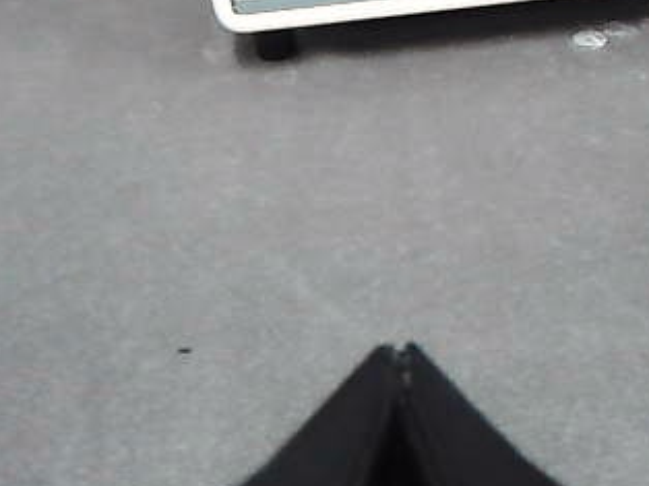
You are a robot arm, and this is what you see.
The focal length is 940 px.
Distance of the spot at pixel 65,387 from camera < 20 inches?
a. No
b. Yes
b
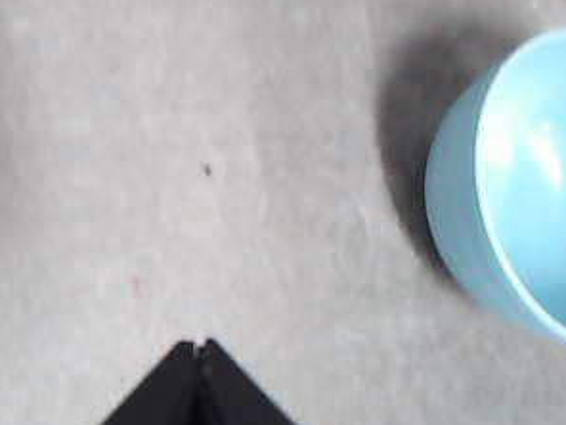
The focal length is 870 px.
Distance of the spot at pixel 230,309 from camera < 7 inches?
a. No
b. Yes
a
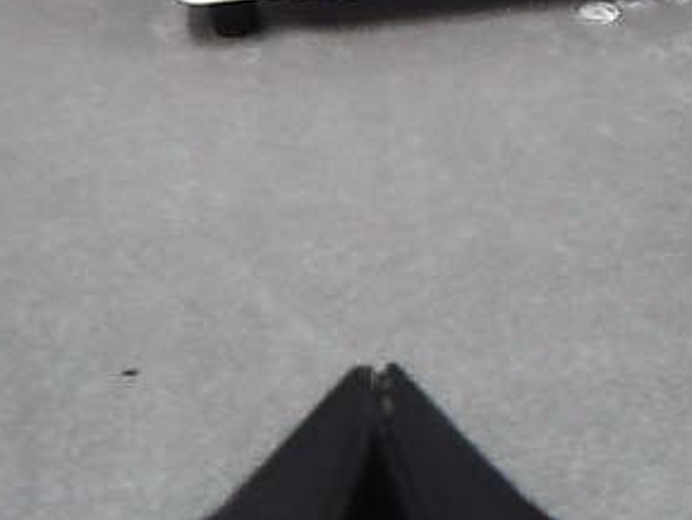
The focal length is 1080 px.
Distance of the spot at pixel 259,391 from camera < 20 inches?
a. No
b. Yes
b
